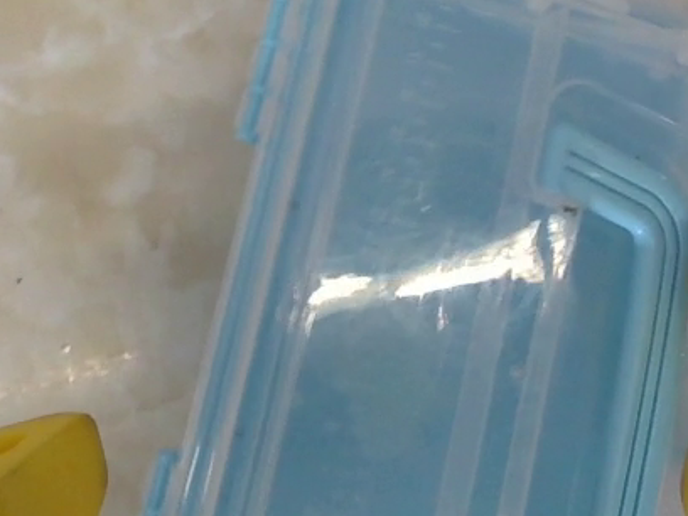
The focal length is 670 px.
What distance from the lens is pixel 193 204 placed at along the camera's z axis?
275 mm

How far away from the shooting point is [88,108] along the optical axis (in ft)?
0.876

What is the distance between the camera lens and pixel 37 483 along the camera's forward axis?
3.27 inches

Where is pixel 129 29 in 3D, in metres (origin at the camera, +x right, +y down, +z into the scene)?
(-0.087, -0.093, 0.269)

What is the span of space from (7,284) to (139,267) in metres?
0.048

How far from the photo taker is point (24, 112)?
263 millimetres

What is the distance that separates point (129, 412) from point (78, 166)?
0.099 m

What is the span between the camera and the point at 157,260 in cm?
27.2

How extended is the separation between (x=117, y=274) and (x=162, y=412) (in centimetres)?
5.8

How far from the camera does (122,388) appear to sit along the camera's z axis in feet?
0.888

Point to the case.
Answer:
(484, 307)

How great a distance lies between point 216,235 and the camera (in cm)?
27.6

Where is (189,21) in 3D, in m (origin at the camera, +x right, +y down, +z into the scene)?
(-0.064, -0.098, 0.273)

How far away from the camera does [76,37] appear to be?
0.872ft

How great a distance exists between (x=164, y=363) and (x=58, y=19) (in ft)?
0.470
